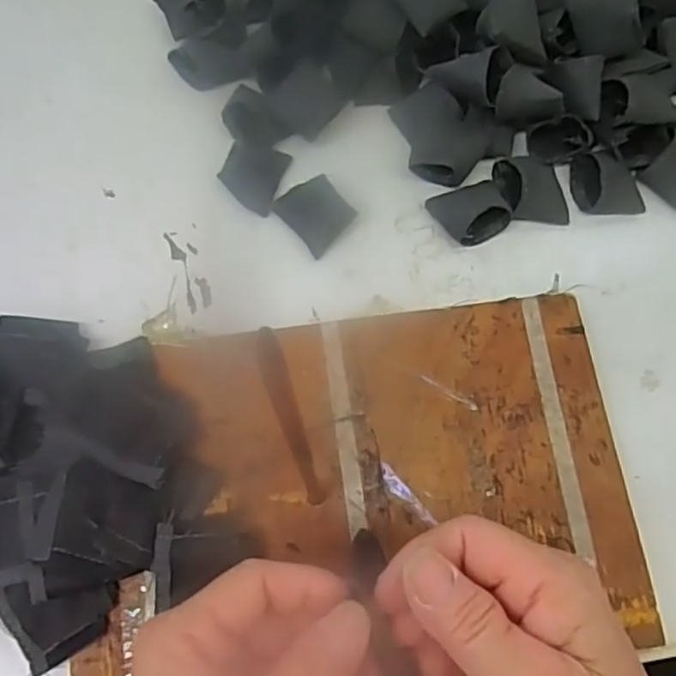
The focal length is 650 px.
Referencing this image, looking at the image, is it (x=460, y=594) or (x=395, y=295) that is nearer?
(x=460, y=594)

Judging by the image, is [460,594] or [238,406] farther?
[238,406]

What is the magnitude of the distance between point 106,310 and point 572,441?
0.845 feet

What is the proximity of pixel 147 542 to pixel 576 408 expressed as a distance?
0.220m

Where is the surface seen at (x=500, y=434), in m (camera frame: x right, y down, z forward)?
(0.083, 0.049, 0.332)

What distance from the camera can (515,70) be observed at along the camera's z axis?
0.362 m

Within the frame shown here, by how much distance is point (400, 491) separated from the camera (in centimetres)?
32.2

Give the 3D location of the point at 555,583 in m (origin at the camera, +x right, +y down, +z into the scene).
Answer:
(0.068, 0.077, 0.205)

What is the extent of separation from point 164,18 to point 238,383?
0.242m

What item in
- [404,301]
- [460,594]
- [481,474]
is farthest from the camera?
[404,301]

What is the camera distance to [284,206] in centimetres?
37.9

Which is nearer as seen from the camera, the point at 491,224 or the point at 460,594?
the point at 460,594

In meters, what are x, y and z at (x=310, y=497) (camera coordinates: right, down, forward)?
(-0.013, 0.078, 0.321)

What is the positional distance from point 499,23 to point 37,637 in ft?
1.256

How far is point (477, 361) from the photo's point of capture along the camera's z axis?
34.3cm

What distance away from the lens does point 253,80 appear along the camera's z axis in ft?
1.314

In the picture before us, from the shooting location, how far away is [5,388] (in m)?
0.330

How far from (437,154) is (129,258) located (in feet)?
0.603

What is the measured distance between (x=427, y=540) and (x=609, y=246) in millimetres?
233

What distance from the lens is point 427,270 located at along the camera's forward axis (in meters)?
0.372

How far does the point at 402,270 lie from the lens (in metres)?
0.370

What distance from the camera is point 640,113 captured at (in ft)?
1.147

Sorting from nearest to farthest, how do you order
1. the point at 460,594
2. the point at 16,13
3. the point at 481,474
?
the point at 460,594 < the point at 481,474 < the point at 16,13
